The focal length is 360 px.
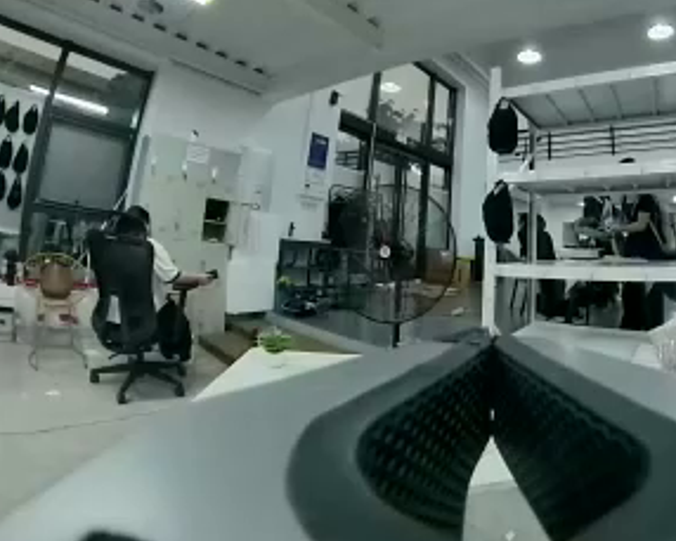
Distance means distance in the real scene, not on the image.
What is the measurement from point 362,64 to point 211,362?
2.832 metres

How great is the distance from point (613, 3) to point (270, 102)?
3.740 m

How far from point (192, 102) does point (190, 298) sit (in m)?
1.873

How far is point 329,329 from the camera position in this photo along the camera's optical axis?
344.4 cm

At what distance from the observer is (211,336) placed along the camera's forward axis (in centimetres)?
357.0

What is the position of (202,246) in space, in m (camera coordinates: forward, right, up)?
(3.553, -1.269, 0.181)

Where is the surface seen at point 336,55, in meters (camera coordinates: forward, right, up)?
(3.073, -0.135, 1.981)

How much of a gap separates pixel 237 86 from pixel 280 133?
0.737 m

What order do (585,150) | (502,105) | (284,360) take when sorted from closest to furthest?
(284,360)
(502,105)
(585,150)

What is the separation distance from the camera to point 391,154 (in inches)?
200.16

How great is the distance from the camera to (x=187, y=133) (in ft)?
11.594

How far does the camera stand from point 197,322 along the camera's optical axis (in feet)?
11.740

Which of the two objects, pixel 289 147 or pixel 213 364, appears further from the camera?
pixel 289 147

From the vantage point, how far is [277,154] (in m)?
4.251

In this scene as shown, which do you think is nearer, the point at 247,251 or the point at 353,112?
the point at 247,251

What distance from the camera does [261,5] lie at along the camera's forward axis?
2514mm

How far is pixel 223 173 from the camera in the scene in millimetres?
3600

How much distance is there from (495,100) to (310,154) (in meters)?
3.411

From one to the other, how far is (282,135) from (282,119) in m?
0.205

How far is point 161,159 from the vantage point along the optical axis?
319.9 centimetres

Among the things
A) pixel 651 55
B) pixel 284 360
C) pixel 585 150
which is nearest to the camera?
pixel 284 360

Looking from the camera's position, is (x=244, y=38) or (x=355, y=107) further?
(x=355, y=107)

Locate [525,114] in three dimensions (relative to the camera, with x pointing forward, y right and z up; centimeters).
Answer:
(159.9, 97.4, 82.4)
